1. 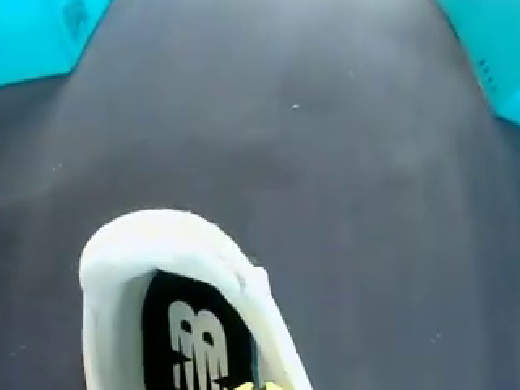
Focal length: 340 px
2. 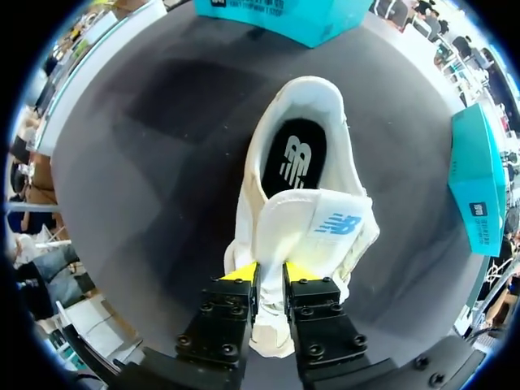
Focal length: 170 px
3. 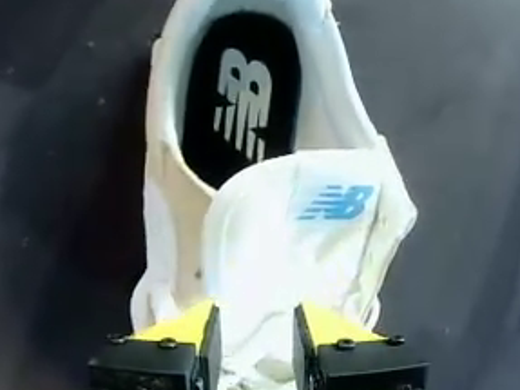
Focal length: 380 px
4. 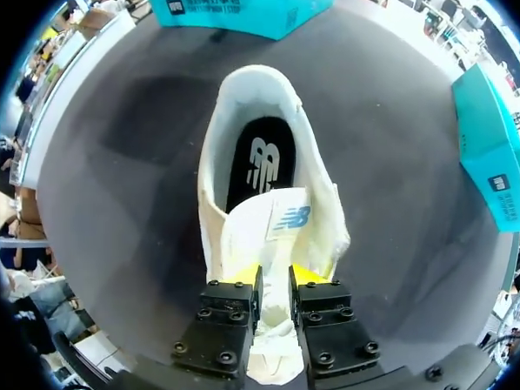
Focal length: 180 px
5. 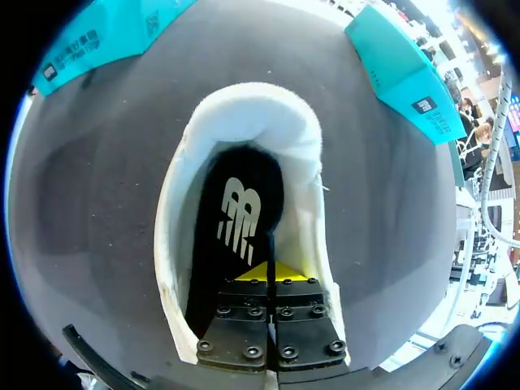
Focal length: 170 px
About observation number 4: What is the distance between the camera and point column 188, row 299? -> 0.185 m
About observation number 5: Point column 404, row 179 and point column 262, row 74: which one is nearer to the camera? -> Point column 262, row 74
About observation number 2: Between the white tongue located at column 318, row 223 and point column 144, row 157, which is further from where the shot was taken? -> Point column 144, row 157
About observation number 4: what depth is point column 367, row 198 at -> 0.190 m
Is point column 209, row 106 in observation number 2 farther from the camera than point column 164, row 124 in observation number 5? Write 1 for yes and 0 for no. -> 1
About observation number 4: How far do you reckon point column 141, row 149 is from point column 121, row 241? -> 0.133 m
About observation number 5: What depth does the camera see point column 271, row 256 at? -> 0.112 m
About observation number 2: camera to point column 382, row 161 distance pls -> 0.217 m
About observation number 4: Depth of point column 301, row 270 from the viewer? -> 0.095 m
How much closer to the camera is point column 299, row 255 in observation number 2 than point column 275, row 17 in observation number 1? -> 0.207 m
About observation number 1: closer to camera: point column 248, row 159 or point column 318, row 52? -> Point column 248, row 159
